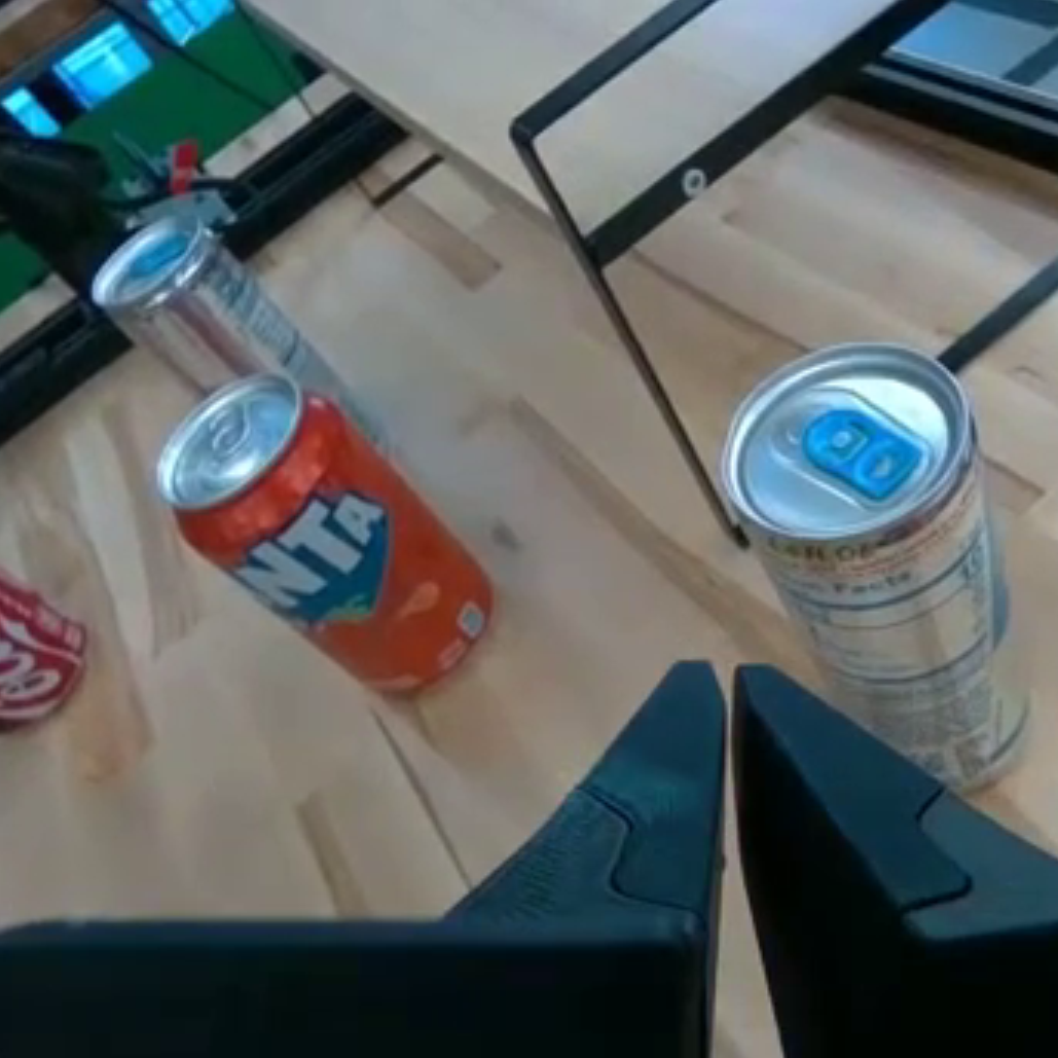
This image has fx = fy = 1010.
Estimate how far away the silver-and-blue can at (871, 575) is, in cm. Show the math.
True size ≈ 4.8 cm
Edge pixels: (779, 594), (1000, 549)
Apparent size = sqrt((1000 - 779)^2 + (594 - 549)^2) = 226 px
Depth = focal length * true size / apparent size = 1010 * 4.8 / 226 = 21.5 cm
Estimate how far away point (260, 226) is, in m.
0.665
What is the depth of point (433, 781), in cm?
36.5
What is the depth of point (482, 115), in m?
0.328
